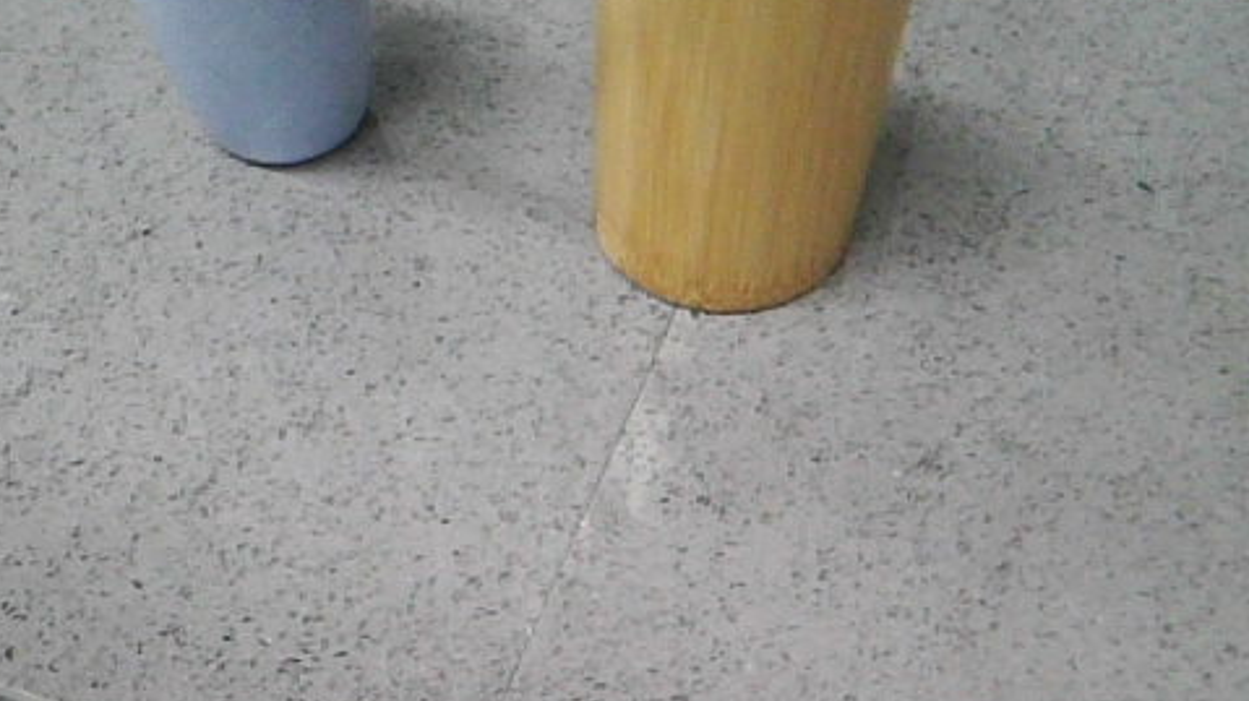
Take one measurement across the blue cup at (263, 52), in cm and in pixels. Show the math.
Real span ~ 6.2 cm
Edges: (160, 52), (371, 52)
Apparent span = 371 - 160 = 211 px
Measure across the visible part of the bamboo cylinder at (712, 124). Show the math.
Real span ~ 7.5 cm
Edges: (599, 123), (878, 127)
Apparent span = sqrt((878 - 599)**2 + (127 - 123)**2) = 279 px
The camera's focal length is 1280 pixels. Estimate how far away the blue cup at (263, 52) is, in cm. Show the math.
Distance = focal length * real span / apparent span = 1280 * 6.2 / 211 = 37.6 cm
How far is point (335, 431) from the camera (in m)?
0.363
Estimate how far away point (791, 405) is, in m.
0.366
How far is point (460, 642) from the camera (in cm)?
32.7
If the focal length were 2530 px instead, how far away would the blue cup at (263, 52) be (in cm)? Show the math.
Distance = focal length * real span / apparent span = 2530 * 6.2 / 211 = 74.3 cm
